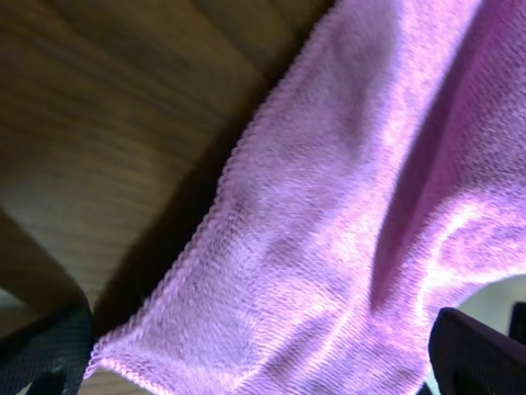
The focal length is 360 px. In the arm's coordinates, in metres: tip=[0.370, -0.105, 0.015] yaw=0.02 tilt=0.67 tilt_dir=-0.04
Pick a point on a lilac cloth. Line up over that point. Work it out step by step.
Lilac cloth: pixel (412, 181)
Spot straight below the gripper: (199, 270)
Error right in the picture ~ 0.107 m
Error up in the picture ~ 0.005 m
Picture right, in the arm's axes = (cos(yaw), sin(yaw)) = (cos(0.02), sin(0.02)) = (1.000, 0.020)
Picture up, in the arm's axes = (-sin(yaw), cos(yaw)) = (-0.020, 1.000)
Move = error right * picture right + error up * picture up = 0.107 * (1.000, 0.020) + 0.005 * (-0.020, 1.000) = (0.107, 0.007) m
Target = tip + move = (0.370, -0.105) + (0.107, 0.007) = (0.477, -0.098) m
Length of the move = sqrt(0.107**2 + 0.007**2) = 0.107 m
Lined up before moving (within 0.02 m)? 0.107 >= 0.02, so no
